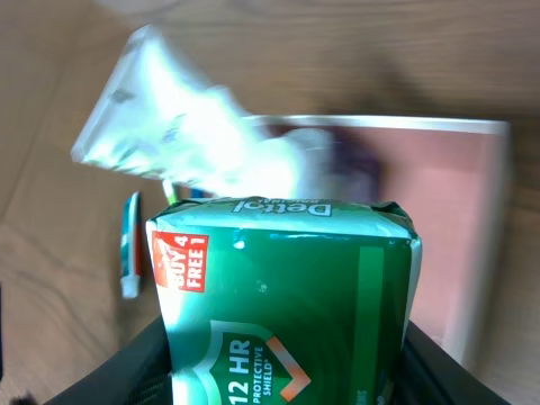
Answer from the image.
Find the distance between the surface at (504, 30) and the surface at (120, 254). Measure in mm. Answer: 474
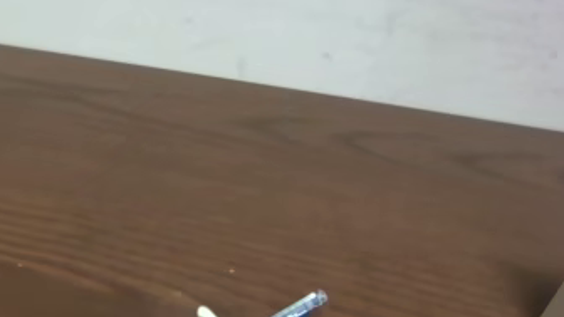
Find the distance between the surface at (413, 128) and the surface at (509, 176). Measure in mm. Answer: 102
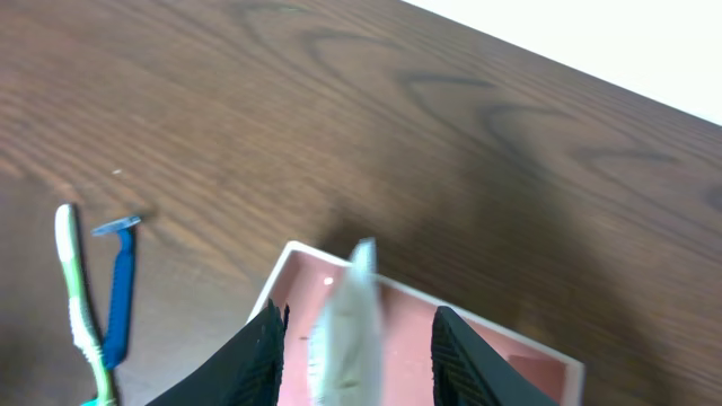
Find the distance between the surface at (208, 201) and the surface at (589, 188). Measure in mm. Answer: 360
